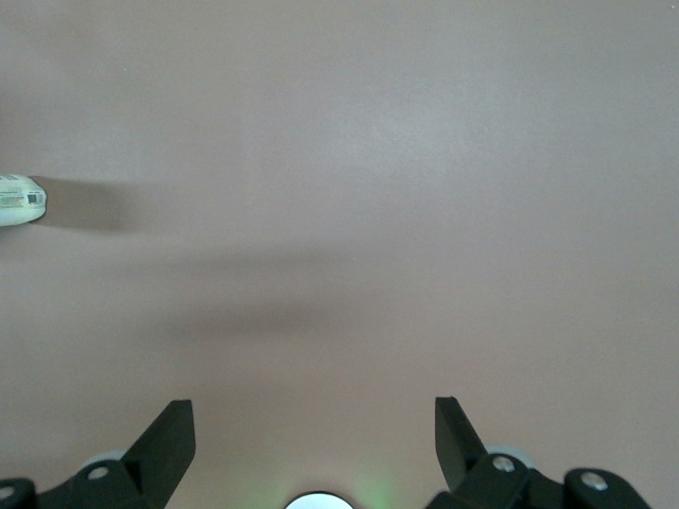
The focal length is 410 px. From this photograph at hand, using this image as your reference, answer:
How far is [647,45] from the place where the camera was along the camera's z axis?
1.927ft

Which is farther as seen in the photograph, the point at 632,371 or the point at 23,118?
the point at 632,371

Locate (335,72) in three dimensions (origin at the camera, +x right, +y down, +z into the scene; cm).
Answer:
(-0.9, -26.9, 59.8)

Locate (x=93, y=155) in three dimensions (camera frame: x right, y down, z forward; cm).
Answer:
(-38.0, -15.5, 62.4)

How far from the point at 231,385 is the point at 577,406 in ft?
1.922

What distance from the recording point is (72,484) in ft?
0.326

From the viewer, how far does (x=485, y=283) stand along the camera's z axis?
65.3cm

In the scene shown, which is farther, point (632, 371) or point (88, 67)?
point (632, 371)

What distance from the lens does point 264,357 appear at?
68.0 centimetres

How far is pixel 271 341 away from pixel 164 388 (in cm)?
20.3

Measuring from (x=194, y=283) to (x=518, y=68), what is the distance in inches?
23.28

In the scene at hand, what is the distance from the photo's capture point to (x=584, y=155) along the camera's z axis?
0.616m

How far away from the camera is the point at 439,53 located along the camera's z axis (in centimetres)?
59.2

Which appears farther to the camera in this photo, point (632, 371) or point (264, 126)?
point (632, 371)

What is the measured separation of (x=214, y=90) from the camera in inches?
23.81

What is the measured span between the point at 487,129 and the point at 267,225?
36.2 centimetres

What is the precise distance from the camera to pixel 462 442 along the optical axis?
11.8cm

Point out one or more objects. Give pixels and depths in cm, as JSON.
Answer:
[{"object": "can", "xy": [19, 200], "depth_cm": 57.9}]
